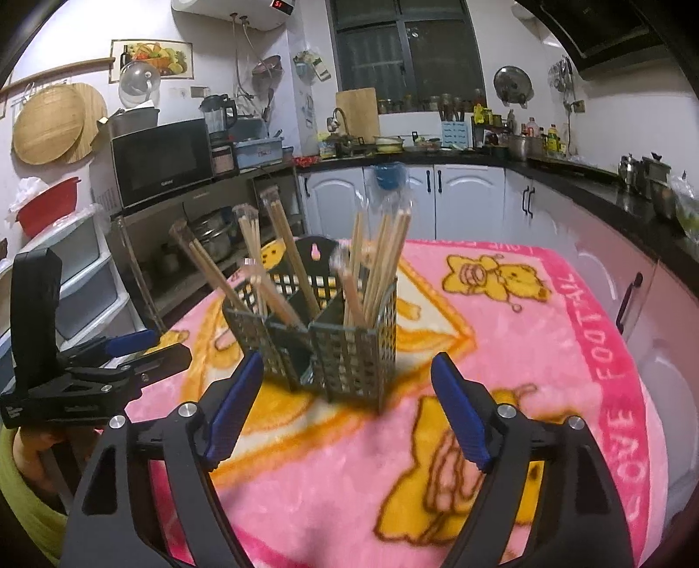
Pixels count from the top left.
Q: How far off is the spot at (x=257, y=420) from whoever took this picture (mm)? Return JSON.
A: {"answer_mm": 264}
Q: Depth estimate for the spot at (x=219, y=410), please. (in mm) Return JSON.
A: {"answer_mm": 73}
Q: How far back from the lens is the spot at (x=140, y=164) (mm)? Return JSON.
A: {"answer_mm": 640}
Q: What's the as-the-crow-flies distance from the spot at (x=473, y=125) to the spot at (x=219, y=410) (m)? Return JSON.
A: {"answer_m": 2.087}
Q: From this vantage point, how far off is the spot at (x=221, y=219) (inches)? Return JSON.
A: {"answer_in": 42.3}
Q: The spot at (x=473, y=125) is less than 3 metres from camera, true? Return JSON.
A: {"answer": true}
